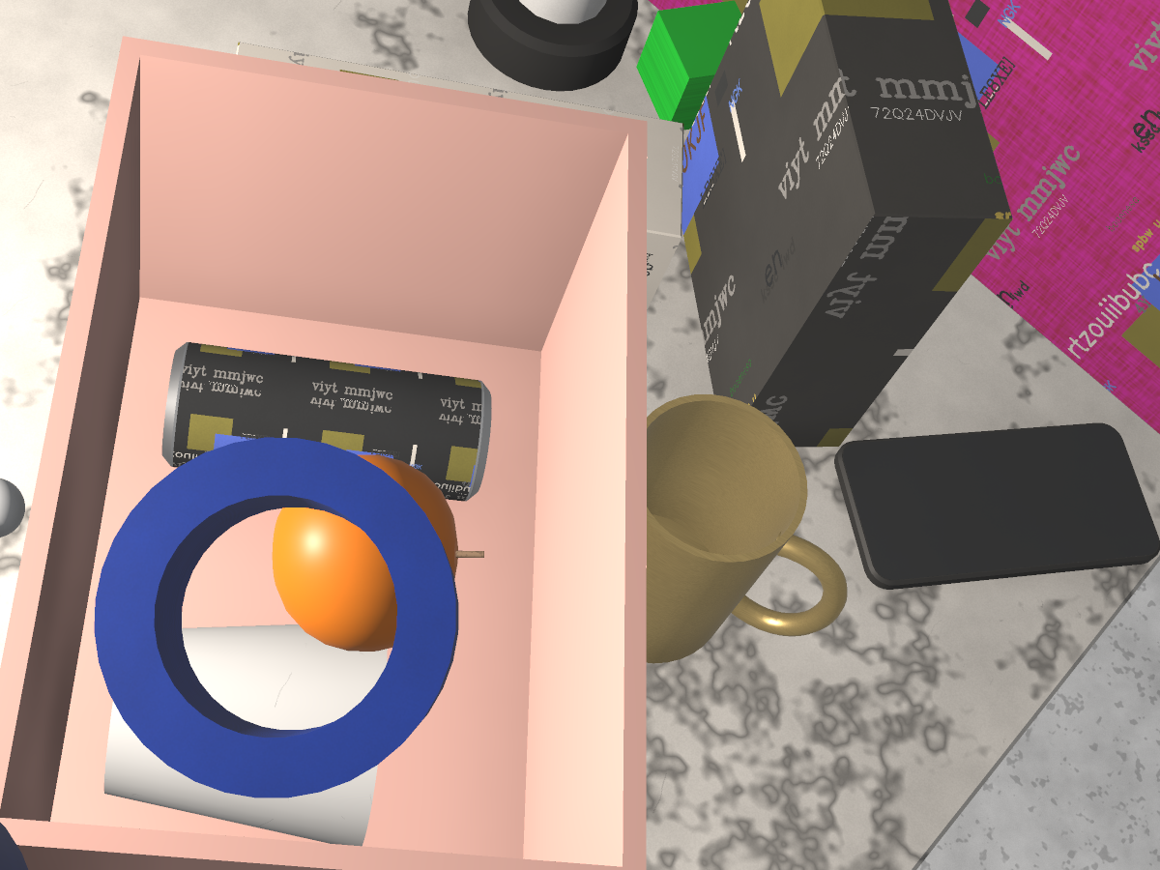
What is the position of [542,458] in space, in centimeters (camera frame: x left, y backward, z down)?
(1.7, -76.6, 1.1)

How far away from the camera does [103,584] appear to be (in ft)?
1.76

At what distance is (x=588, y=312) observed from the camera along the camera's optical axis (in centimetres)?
70.1

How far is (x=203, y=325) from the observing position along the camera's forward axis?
30.46 inches

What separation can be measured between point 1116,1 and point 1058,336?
0.27m

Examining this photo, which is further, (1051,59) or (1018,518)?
(1051,59)

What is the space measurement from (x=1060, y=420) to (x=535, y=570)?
0.957ft

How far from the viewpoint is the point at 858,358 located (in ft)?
2.44

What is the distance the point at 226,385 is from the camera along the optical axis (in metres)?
0.70

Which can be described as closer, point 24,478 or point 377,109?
point 377,109

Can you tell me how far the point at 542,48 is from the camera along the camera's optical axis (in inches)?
33.72

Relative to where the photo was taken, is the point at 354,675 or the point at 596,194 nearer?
the point at 354,675

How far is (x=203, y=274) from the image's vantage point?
75.6 cm

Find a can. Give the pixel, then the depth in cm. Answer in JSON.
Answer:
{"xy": [329, 411], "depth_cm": 70.9}

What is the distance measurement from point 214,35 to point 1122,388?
661 millimetres

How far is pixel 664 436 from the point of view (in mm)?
707

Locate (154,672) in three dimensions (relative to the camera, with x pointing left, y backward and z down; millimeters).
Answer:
(133, -535, 74)

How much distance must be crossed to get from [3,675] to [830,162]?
36.8 cm

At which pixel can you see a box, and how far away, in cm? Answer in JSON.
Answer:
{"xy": [833, 203], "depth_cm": 67.9}
